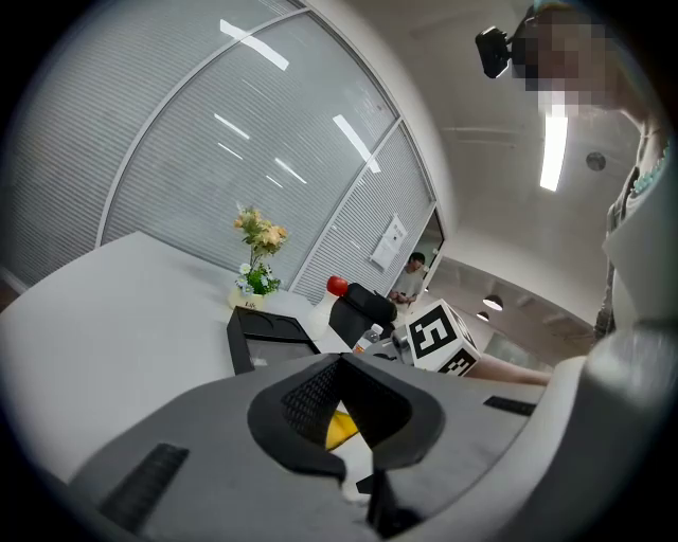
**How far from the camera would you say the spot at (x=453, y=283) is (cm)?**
It's 362.2 centimetres away.

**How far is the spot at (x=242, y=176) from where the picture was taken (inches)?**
25.4 inches.

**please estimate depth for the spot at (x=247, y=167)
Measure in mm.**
That's 642 millimetres.

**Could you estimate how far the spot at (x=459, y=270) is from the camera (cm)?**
The camera is 322.7 centimetres from the spot at (x=459, y=270).

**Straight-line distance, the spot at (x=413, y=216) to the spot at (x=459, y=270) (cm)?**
Just about 260.0 centimetres.

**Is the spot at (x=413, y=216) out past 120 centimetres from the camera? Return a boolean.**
true

